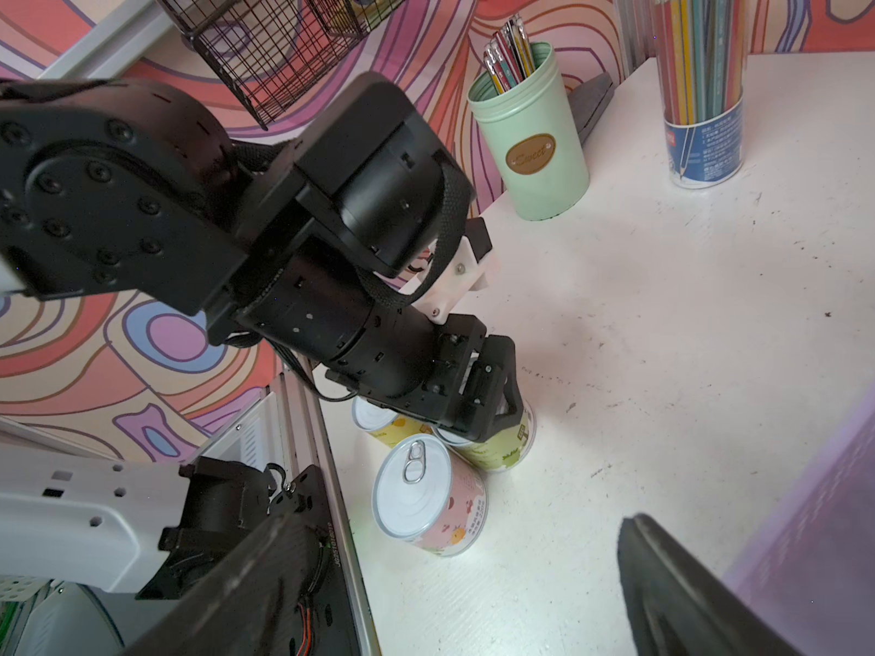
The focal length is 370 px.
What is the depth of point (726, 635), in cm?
5.9
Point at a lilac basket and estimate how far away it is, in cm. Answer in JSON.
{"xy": [873, 568], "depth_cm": 19.4}
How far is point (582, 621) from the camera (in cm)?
23.9
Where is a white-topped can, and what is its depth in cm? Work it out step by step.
Location: (427, 493)
Opposite edges: (378, 472), (485, 514)
Size in the image = √((485 - 378)² + (514 - 472)²) = 115 px
Real size ≈ 9.4 cm
Depth = focal length × real size / size in the image = 370 × 9.4 / 115 = 30.2 cm
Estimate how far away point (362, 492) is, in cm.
38.4
